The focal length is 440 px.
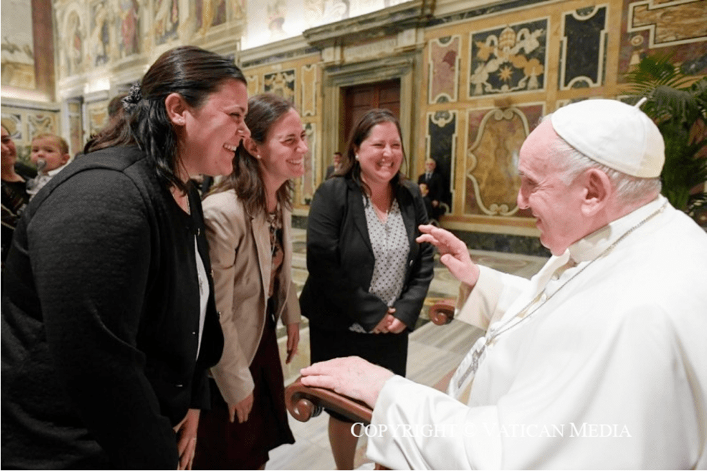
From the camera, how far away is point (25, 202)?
122 inches

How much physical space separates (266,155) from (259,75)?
982 centimetres

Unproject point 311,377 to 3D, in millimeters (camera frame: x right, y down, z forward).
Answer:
(-119, 398, 1244)

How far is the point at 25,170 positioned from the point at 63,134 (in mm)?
16203

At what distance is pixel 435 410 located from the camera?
106cm

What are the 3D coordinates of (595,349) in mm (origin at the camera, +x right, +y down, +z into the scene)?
(500, 235, 918)

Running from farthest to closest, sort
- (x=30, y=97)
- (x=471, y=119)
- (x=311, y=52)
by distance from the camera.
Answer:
(x=30, y=97) > (x=311, y=52) > (x=471, y=119)

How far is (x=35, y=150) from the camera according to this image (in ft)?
12.0

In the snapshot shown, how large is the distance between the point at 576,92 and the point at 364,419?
7.33 meters

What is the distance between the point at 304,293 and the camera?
2.27 meters

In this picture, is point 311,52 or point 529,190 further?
point 311,52

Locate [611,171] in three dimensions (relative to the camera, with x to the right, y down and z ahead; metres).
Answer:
(0.65, -0.16, 1.12)

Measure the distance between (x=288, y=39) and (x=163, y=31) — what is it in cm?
431

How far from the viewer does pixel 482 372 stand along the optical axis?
49.0 inches

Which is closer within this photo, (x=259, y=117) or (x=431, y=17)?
(x=259, y=117)

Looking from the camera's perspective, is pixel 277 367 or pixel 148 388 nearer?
pixel 148 388

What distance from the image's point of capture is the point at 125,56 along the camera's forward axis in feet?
46.4

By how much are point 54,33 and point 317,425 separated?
763 inches

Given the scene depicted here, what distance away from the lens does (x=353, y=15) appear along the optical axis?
8.57 m

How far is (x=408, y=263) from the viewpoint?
2248mm

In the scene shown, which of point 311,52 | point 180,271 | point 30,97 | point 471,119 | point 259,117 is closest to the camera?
point 180,271

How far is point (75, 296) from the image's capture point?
891mm

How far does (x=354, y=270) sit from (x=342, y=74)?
8345 millimetres
